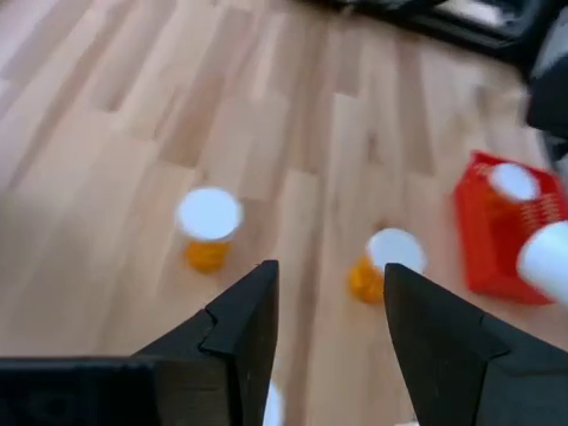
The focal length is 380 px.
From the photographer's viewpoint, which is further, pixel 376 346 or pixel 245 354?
pixel 376 346

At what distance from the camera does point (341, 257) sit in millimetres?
362

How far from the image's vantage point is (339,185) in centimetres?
40.8

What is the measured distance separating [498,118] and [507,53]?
0.17 metres

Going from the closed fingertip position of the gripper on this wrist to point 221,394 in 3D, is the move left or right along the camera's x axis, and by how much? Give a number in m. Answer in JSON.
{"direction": "left", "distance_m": 0.024}

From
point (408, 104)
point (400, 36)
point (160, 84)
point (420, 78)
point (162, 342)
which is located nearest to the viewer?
point (162, 342)

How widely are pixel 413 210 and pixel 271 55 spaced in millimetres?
269

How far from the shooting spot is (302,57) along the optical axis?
1.682ft

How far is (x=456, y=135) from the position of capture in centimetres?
50.2

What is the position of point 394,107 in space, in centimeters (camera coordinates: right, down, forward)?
(14.7, -14.0, 50.1)

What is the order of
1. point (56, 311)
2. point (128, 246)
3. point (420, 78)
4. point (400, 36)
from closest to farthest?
1. point (56, 311)
2. point (128, 246)
3. point (420, 78)
4. point (400, 36)

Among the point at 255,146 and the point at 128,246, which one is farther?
the point at 255,146

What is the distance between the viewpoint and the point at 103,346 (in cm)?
27.9

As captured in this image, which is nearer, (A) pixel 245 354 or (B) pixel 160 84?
(A) pixel 245 354

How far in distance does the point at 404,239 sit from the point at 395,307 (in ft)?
0.74

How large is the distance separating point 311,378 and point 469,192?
0.26 meters

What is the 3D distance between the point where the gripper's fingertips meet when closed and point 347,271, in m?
0.25

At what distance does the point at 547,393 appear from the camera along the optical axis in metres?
0.04

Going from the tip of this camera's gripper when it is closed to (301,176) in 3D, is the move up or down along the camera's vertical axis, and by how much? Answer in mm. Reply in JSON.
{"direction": "up", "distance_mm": 58}

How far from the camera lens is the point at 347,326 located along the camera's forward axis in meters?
0.33

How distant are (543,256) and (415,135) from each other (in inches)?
12.31

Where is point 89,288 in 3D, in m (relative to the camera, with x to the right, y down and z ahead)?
(-0.148, 0.057, 0.298)

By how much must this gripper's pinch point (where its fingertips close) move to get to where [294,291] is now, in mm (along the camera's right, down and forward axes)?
(-6, 48, 225)

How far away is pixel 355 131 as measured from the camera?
459mm

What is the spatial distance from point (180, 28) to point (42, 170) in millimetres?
254

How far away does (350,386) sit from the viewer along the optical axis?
0.30 m

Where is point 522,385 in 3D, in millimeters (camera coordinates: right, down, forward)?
(32, 23, 49)
